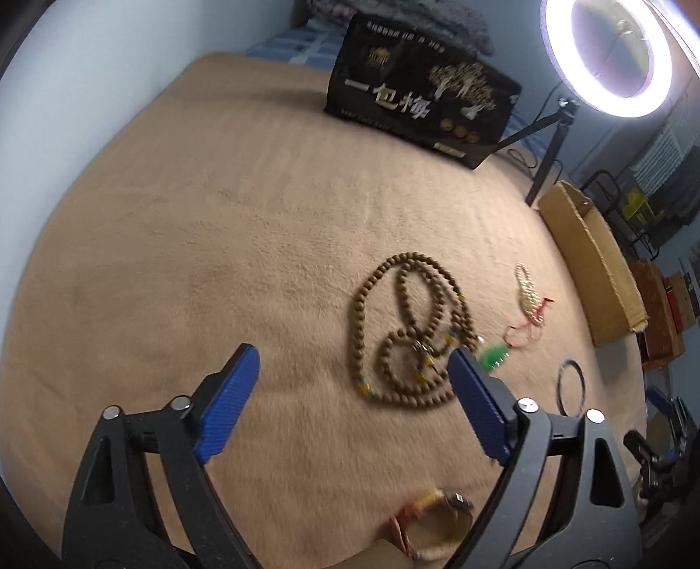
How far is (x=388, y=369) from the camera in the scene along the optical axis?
0.168m

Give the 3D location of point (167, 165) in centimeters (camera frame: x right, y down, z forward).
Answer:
(-17.5, -10.6, 19.7)

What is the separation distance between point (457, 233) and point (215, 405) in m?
0.255

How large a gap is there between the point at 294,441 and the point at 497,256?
25.5cm

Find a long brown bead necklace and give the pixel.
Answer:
[407,337]

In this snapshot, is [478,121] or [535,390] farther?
[478,121]

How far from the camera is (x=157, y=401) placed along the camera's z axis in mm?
117

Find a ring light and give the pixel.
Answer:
(613, 57)

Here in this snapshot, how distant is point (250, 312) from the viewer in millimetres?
163

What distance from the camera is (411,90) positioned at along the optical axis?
273mm

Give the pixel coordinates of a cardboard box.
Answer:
[591, 263]

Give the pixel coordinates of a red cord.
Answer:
(523, 333)

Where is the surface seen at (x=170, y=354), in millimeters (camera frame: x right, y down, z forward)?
(-111, 48, 133)

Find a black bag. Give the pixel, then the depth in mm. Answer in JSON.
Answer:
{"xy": [420, 92], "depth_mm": 274}

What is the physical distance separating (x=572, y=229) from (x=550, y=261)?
0.219 feet

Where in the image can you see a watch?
(431, 521)

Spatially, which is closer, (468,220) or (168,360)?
(168,360)

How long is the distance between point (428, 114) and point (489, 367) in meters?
0.300

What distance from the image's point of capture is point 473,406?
3.32 inches

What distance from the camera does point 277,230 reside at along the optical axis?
19.8cm

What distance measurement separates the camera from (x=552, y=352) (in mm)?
218

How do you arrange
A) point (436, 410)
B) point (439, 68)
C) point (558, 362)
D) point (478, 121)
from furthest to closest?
point (478, 121) → point (439, 68) → point (558, 362) → point (436, 410)

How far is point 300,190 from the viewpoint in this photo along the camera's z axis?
224 mm
